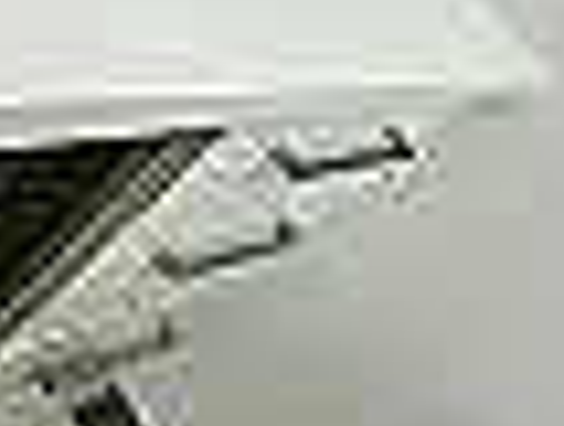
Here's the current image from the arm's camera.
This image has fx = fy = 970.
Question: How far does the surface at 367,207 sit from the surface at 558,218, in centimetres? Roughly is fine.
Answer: Roughly 23 centimetres.

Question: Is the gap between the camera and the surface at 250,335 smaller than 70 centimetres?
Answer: no

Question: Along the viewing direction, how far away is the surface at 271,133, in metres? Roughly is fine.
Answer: It's about 0.85 metres away.

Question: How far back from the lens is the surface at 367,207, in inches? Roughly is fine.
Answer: It's about 53 inches away.

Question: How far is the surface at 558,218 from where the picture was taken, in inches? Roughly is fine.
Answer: Estimated at 50 inches.

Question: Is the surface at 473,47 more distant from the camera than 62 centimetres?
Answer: yes

